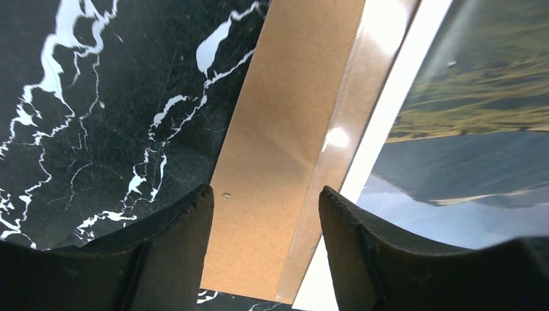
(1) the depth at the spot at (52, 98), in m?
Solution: About 0.139 m.
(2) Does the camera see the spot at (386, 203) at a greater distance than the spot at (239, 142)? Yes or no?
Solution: Yes.
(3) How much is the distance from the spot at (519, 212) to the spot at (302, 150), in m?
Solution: About 0.156 m.
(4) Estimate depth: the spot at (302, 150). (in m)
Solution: About 0.155 m.
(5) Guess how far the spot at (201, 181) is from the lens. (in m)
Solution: About 0.173 m.
